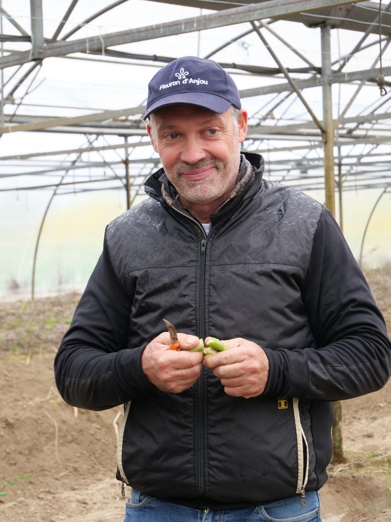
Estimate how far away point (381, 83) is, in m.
4.004
